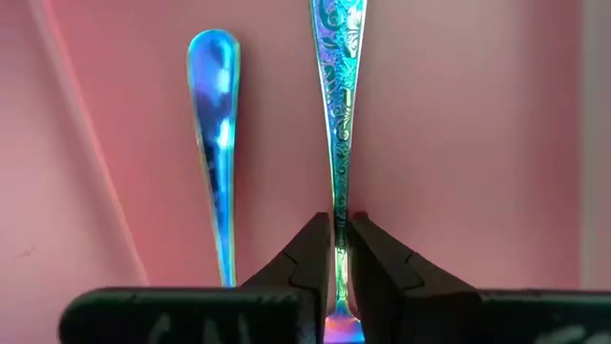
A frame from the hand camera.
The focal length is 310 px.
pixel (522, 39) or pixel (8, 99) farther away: pixel (8, 99)
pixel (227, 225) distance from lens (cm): 11.0
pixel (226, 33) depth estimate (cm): 9.0
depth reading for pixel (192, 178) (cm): 11.4
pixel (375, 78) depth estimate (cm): 9.5
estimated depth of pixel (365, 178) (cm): 10.4
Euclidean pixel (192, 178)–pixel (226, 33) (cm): 5.2
